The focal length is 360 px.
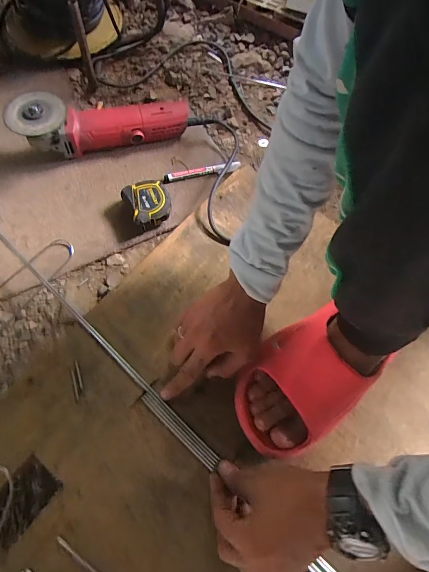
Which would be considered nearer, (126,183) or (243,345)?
(243,345)

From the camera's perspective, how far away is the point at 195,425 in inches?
17.45

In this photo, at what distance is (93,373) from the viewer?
442mm

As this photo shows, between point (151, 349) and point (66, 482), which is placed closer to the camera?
point (66, 482)

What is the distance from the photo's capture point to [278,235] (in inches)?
15.58

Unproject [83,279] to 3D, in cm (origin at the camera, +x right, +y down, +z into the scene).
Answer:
(-20.2, -1.1, 55.1)

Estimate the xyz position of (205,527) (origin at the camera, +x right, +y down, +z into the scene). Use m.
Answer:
(-0.011, 0.249, 0.409)

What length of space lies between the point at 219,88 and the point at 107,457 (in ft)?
2.302

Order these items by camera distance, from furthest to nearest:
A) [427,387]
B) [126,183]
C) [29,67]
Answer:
[29,67]
[126,183]
[427,387]

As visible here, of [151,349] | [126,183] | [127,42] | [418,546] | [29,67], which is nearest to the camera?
[418,546]

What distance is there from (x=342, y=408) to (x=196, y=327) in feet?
0.585

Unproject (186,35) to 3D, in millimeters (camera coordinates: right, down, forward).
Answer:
(-65, -579, 784)

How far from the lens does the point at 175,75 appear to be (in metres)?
0.744

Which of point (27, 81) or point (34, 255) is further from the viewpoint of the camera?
point (27, 81)

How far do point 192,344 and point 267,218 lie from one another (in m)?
0.166

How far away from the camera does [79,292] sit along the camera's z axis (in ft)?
1.777

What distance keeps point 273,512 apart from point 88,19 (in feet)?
2.843

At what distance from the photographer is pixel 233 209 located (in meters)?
0.585

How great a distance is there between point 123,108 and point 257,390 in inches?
18.83

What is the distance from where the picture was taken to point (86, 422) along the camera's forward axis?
423 millimetres

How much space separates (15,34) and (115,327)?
0.577 meters

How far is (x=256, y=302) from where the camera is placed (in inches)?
16.78

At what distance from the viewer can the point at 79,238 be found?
0.562m
